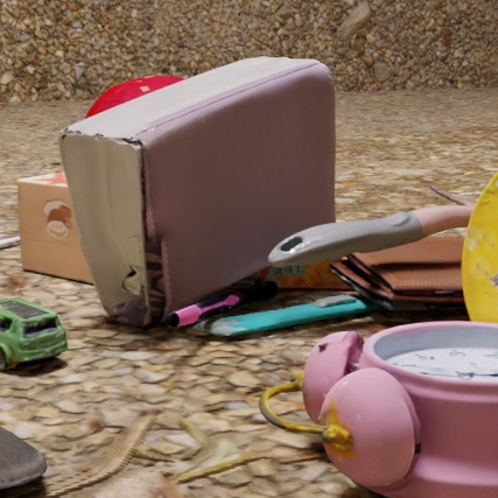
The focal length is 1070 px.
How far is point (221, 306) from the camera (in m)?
0.720
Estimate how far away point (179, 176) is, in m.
0.709
